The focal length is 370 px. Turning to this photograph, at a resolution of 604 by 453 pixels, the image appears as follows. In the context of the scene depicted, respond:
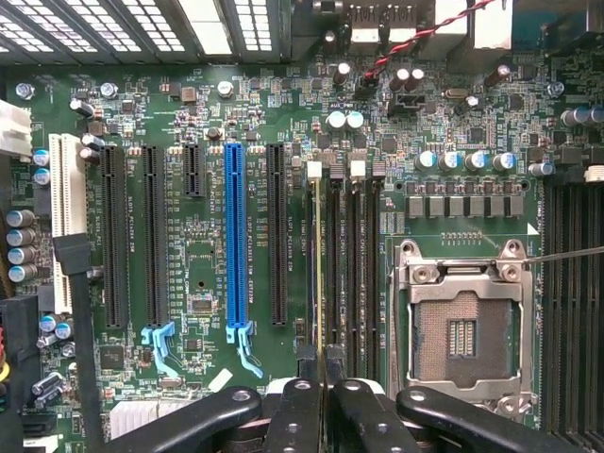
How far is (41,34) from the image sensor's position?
0.510ft

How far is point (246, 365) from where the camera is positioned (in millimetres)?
176

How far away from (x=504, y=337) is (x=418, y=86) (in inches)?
5.41

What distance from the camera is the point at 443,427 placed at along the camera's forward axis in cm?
8.6

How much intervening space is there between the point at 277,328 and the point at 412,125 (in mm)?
126

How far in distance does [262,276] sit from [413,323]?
8.1 cm

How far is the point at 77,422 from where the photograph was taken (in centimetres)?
19.2

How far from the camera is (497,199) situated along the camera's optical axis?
18.8 centimetres

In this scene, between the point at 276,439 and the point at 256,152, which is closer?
the point at 276,439

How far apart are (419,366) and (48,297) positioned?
192 millimetres

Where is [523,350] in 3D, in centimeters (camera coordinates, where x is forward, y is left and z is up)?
(19.3, -11.7, -6.3)

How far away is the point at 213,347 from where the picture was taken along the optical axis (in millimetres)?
192

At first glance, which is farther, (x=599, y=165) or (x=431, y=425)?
(x=599, y=165)

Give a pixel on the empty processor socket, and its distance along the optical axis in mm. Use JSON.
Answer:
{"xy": [461, 330], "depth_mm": 192}

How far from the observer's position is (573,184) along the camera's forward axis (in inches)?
7.28

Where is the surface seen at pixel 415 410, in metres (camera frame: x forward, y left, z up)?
(0.090, -0.028, -0.043)

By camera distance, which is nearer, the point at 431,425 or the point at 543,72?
the point at 431,425

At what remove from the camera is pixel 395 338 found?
7.37 inches

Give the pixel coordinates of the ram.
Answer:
[320, 274]
